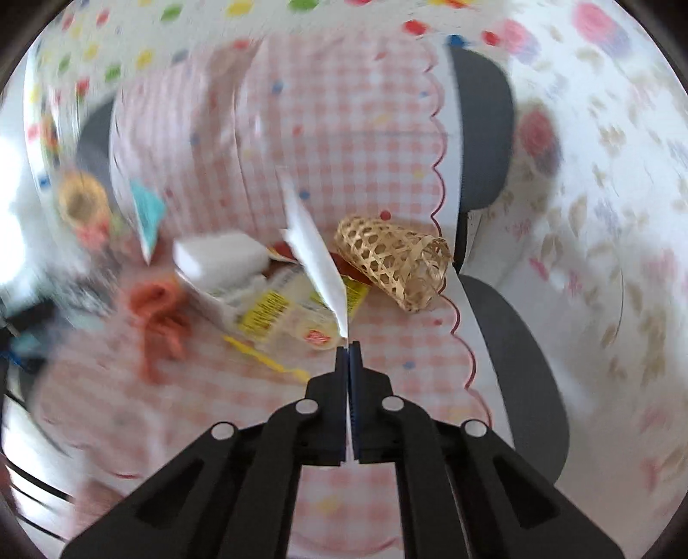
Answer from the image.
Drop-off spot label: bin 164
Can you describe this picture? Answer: A black gripper holds a thin white item in front of a chair draped in pink checked cloth, with a woven basket, clear packaging with yellow labels and other small items on the seat.
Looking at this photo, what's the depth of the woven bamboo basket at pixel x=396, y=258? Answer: 0.262m.
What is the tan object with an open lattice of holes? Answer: A small woven basket
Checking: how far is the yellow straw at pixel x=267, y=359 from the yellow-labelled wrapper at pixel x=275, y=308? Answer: 0.053m.
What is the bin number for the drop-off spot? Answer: The drop-off spot is bin 164.
